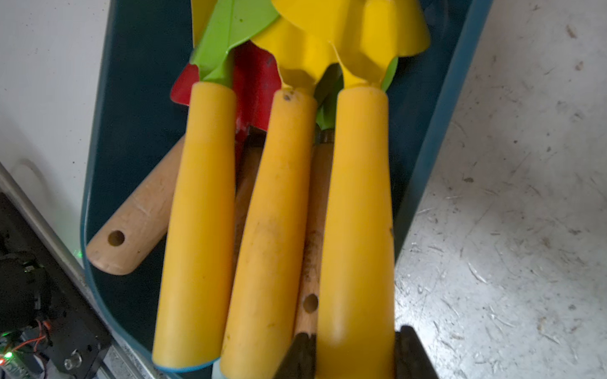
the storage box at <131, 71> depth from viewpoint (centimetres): 16.2
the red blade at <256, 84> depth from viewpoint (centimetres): 13.5
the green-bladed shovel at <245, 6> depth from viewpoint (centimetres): 12.4
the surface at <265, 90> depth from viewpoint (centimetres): 13.3
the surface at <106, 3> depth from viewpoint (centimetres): 24.3
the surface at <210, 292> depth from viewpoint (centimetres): 11.2
